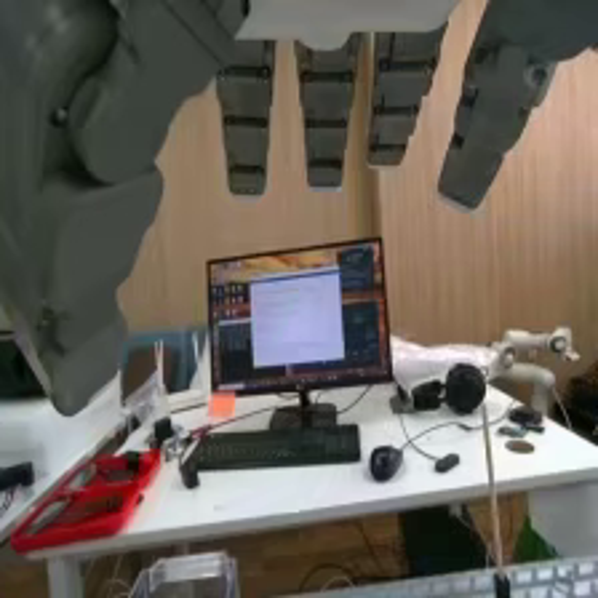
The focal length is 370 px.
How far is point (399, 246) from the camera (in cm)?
253.1
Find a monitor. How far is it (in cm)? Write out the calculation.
Pixel: (294, 321)
Endpoints: (212, 341), (388, 327)
Size in the image = sqrt((388 - 212)^2 + (341 - 327)^2) = 177 px
Physical size: about 52.0 cm
Depth = focal length * physical size / size in the image = 370 * 52.0 / 177 = 108.7 cm
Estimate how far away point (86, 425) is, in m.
1.10
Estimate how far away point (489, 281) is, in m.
2.59
